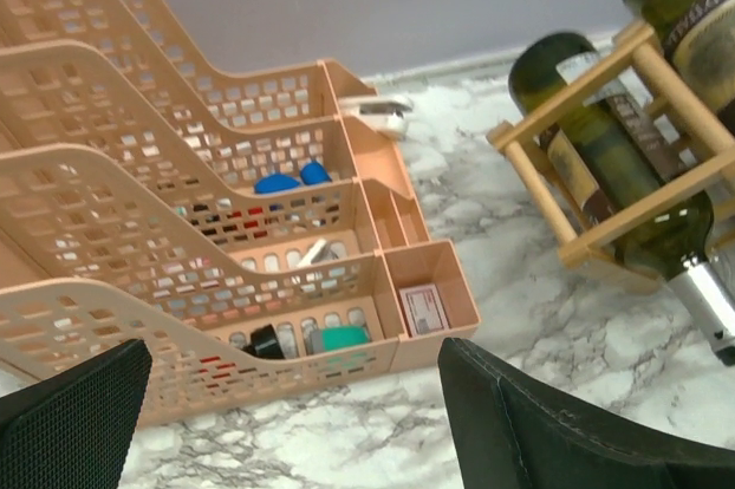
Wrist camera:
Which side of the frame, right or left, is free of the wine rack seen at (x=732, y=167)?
left

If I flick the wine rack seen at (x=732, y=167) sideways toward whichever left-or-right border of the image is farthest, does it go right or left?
left

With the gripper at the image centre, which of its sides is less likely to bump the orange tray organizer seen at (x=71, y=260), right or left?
right

